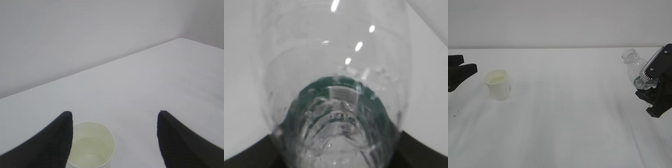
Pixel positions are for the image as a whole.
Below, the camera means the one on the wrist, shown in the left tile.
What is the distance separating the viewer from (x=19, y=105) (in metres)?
0.409

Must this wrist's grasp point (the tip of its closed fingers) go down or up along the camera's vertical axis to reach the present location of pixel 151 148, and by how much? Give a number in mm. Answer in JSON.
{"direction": "down", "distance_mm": 97}

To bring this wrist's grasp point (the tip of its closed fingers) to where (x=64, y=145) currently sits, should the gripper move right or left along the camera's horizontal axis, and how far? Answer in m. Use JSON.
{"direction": "left", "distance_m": 0.030}

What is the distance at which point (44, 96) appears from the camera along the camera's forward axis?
44.0 centimetres

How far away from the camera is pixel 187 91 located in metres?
0.472

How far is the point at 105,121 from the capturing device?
37.2 cm

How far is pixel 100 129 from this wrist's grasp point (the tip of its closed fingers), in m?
0.147

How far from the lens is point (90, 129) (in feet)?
0.871

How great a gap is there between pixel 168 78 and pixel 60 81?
1.063 ft

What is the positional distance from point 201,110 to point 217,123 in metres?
0.045

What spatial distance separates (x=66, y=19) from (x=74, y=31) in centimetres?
4.0

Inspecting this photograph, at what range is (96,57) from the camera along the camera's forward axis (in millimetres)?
584

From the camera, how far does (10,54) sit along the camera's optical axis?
0.409 metres

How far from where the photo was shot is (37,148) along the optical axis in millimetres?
75

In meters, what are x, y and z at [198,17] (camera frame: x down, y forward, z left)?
(-0.304, 0.866, -0.429)

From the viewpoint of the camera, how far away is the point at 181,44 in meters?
0.783

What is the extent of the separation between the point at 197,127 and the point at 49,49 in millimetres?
402

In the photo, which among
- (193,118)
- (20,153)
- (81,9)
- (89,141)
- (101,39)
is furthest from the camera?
(101,39)

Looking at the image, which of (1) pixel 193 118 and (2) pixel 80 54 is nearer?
(1) pixel 193 118

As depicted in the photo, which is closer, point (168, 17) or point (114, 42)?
point (114, 42)

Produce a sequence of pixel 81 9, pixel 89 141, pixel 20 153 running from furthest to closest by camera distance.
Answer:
pixel 81 9 > pixel 89 141 > pixel 20 153

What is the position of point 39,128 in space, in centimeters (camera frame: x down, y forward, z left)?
(10.1, 35.1, 14.6)

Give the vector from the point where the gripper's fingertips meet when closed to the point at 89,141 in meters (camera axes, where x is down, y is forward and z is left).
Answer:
(0.069, 0.156, 0.038)

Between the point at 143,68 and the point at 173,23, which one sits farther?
the point at 173,23

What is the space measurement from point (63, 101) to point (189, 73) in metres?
0.393

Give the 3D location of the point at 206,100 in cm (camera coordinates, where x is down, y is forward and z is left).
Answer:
(5.6, 44.1, -24.0)

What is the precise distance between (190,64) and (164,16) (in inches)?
8.92
